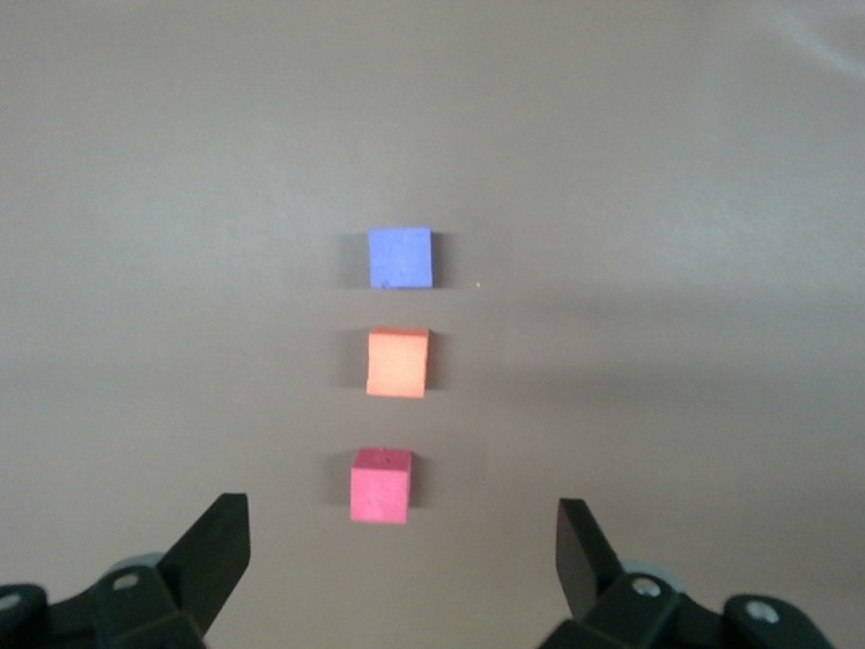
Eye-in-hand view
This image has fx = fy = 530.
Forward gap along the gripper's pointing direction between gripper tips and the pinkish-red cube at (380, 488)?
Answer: 377 millimetres.
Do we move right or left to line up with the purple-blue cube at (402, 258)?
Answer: Left.
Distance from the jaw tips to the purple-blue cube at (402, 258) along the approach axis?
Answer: 367 millimetres.
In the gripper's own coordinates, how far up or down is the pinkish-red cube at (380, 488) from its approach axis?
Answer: Down by 139 millimetres.
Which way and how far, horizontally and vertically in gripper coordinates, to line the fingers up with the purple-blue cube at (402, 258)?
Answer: Left by 25 millimetres and up by 101 millimetres.
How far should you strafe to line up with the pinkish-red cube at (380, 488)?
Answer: Left by 50 millimetres.
